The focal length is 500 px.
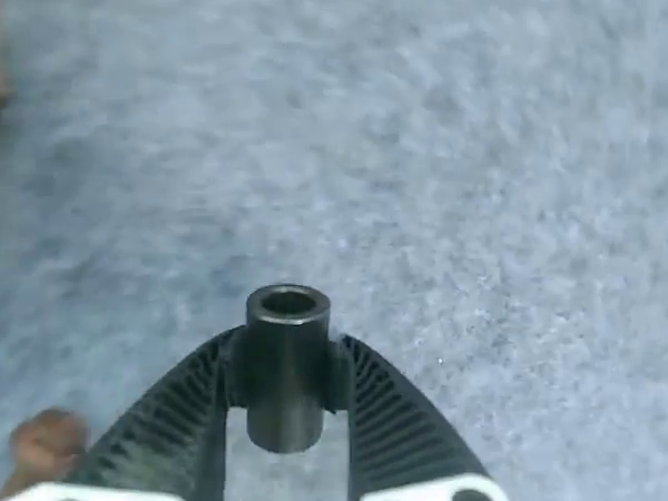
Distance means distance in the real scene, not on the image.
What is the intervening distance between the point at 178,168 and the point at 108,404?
7.4 centimetres

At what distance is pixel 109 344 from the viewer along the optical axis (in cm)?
15.3

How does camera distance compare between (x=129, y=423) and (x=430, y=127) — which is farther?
(x=430, y=127)

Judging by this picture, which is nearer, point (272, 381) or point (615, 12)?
point (272, 381)

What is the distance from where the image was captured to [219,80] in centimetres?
15.0

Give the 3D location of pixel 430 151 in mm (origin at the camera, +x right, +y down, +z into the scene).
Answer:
(28, -29, 147)

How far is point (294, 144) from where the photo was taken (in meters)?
0.149

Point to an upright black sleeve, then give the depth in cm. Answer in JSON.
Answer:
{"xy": [287, 315], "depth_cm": 10.8}

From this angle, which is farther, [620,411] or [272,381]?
[620,411]

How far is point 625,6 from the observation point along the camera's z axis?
142mm

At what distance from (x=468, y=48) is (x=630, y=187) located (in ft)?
0.202

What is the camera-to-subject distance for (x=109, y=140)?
5.99 inches

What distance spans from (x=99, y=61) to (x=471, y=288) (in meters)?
0.130

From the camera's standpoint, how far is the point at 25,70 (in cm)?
15.4

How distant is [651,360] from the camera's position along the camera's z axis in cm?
14.3

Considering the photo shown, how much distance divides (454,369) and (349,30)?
104mm

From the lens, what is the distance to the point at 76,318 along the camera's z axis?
0.503 feet

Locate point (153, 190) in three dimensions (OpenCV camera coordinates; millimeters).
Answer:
(-54, -18, 151)
